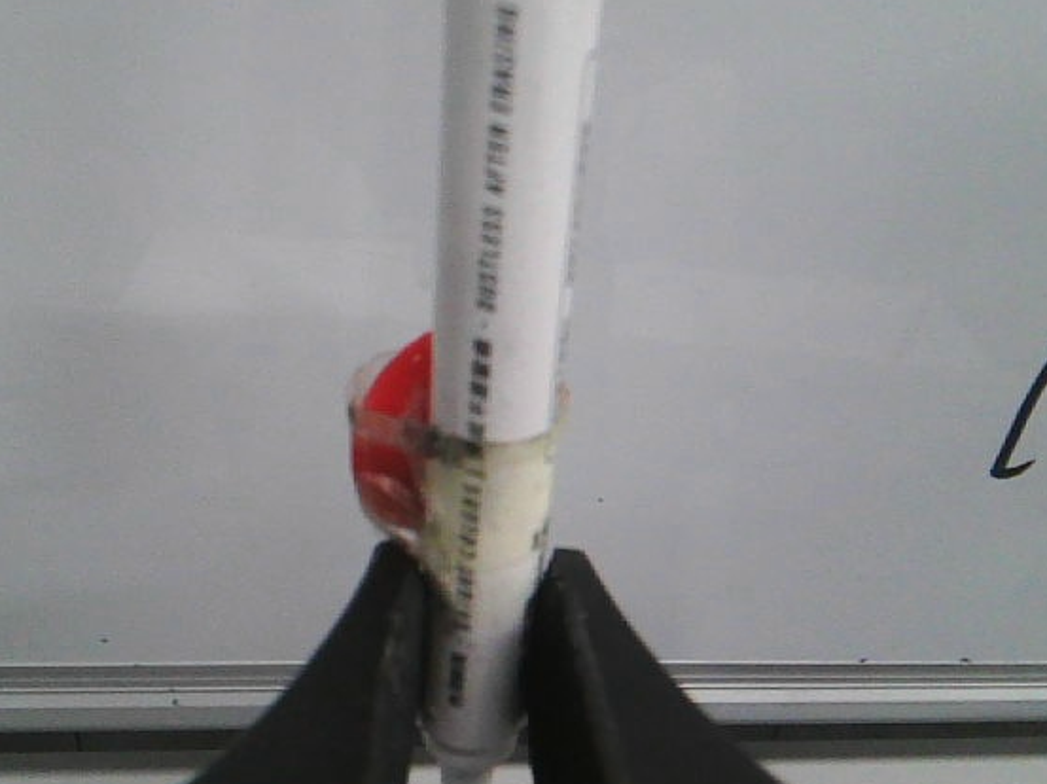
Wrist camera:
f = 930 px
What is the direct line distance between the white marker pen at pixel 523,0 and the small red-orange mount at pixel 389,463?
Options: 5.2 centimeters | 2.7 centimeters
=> 5.2 centimeters
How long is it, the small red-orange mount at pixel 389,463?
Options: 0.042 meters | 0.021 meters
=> 0.021 meters
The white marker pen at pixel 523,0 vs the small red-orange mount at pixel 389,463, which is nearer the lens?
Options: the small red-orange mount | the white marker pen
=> the white marker pen
